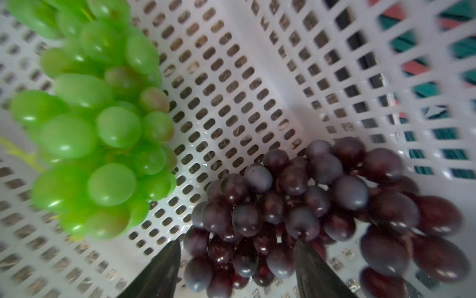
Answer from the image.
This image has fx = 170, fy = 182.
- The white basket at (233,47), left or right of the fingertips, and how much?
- left by 0.3 cm
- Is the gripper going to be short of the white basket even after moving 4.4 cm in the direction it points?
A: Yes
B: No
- A
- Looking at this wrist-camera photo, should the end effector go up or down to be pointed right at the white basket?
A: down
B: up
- B
